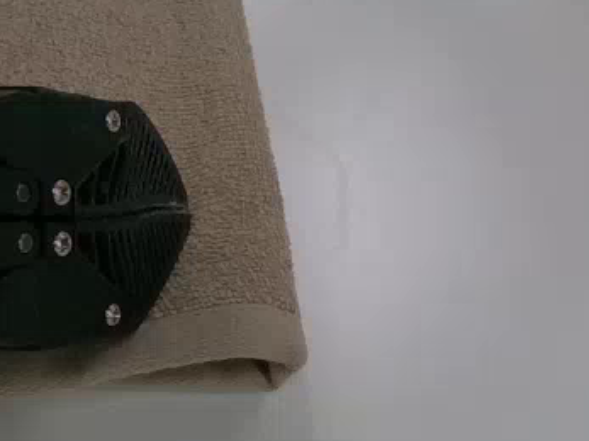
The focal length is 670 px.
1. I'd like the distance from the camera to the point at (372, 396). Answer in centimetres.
about 20 centimetres
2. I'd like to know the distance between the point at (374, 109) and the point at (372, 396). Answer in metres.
about 0.13 metres
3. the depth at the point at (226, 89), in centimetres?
about 23 centimetres
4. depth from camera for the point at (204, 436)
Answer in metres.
about 0.17 metres
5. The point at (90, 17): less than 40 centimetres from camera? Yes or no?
yes
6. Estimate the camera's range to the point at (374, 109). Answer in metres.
about 0.29 metres
